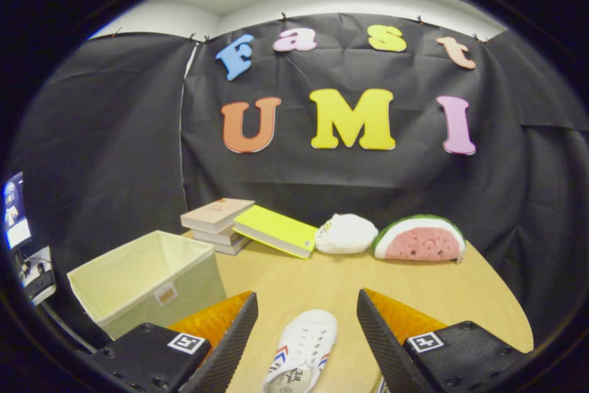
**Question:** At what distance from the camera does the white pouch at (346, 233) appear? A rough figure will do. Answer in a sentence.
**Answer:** The camera sees the white pouch at (346, 233) at a depth of 59 cm.

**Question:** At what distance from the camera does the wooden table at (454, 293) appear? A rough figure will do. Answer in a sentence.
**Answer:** The camera sees the wooden table at (454, 293) at a depth of 35 cm.

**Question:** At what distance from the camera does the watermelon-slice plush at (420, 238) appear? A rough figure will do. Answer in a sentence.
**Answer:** The camera sees the watermelon-slice plush at (420, 238) at a depth of 52 cm.

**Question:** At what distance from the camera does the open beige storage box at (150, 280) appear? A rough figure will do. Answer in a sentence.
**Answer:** The camera sees the open beige storage box at (150, 280) at a depth of 34 cm.

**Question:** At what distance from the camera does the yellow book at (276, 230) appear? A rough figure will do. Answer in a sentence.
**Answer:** The camera sees the yellow book at (276, 230) at a depth of 63 cm.

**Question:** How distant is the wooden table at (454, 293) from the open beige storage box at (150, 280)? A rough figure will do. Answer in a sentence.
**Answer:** The open beige storage box at (150, 280) and the wooden table at (454, 293) sit about 72 cm from each other.

